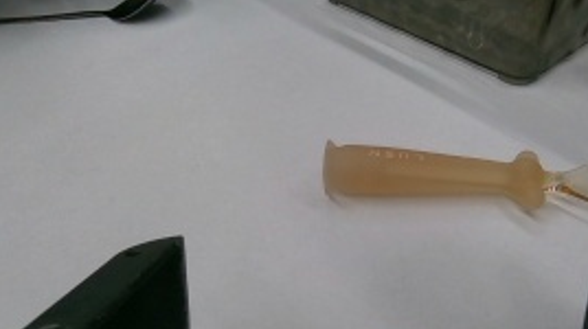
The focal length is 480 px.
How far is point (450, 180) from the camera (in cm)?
17.2
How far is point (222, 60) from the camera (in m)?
0.26
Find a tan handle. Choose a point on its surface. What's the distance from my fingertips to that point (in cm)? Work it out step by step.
Where the fingertips would meet: pixel (375, 251), depth ≈ 11.2 cm
Tan handle: pixel (367, 172), depth ≈ 17.3 cm
Forward = object depth − fingertip depth = 17.3 − 11.2 = 6.1 cm
Right of the fingertips ≈ 0.2 cm
Down from the fingertips ≈ -2.5 cm
Distance = √(forward² + right² + down²) = √(6.1² + 0.2² + (-2.5)²) = 6.6 cm
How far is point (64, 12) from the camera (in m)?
0.33
